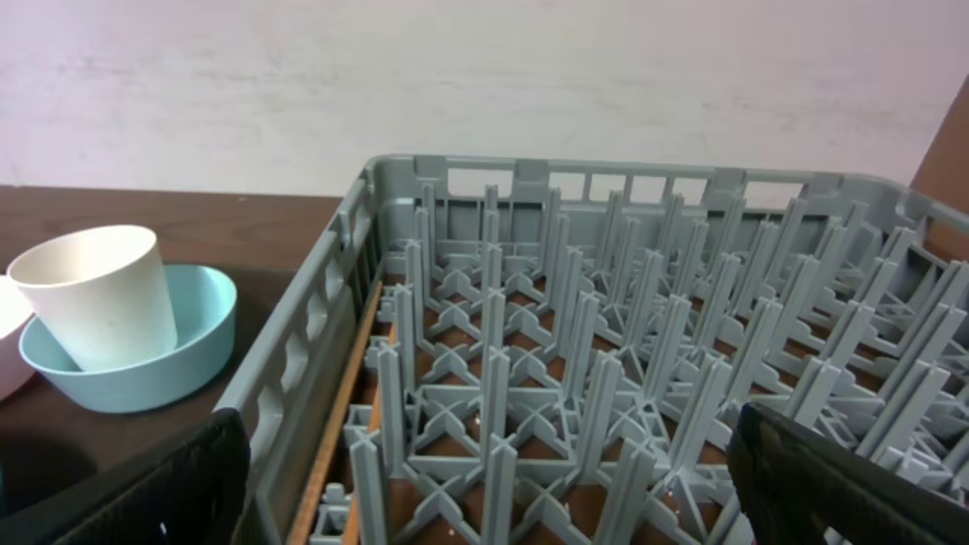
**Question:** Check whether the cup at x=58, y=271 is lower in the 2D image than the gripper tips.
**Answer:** no

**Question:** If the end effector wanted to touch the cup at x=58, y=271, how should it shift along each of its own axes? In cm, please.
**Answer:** 26.2 centimetres to the left, 5.4 centimetres down and 19.9 centimetres forward

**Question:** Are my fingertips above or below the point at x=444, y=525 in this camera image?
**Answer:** above

